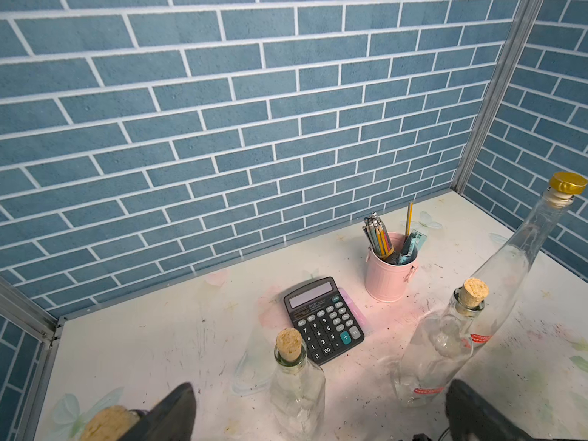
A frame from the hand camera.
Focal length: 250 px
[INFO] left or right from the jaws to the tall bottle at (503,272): right
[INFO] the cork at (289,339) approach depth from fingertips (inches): 4.0
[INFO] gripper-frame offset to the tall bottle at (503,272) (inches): right 9.8, then down 4.0, then forward 8.9
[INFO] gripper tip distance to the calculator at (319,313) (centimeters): 43.0
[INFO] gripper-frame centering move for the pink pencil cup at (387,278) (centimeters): right 13.8, then down 21.1
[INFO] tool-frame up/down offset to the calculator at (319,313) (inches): down 10.6
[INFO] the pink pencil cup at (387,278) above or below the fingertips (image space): above
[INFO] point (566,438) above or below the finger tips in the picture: below
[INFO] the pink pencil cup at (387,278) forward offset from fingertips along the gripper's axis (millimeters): 367
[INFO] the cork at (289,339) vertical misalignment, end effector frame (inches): down 3.5
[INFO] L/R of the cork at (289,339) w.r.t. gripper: left
